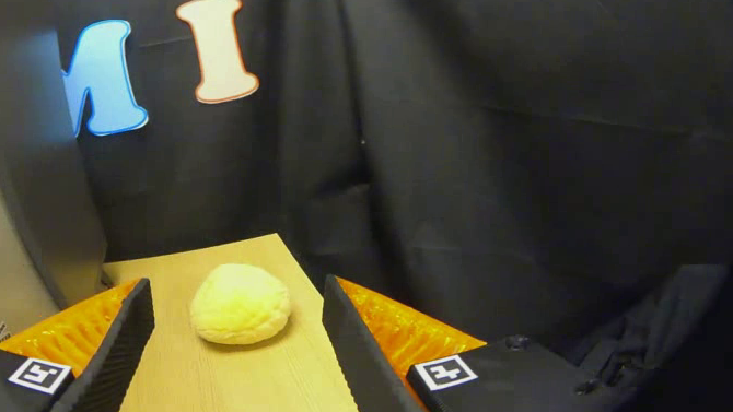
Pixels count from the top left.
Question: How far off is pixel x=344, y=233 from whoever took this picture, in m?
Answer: 1.008 metres

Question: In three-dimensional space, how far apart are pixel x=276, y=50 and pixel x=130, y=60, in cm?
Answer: 38.8 centimetres

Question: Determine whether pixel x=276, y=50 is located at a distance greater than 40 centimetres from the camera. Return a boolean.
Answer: True

